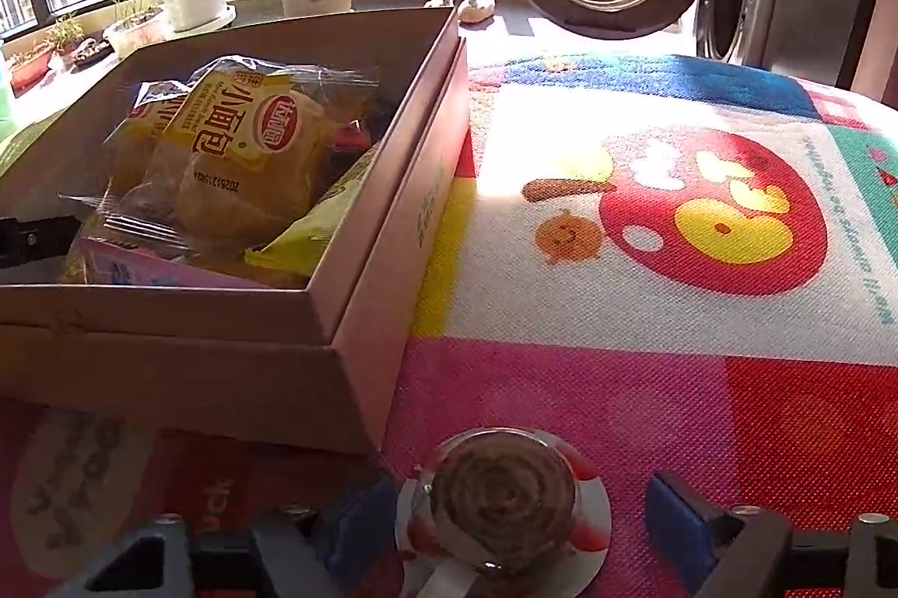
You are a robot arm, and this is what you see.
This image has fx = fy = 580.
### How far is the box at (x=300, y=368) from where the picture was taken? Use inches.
5.5 in.

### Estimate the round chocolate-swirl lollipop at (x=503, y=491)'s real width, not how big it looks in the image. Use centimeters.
Just about 3.3 cm.

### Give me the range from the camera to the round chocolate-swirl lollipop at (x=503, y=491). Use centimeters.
I'd estimate 12.9 cm.

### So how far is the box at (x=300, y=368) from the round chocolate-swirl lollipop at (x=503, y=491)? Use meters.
Approximately 0.059 m.

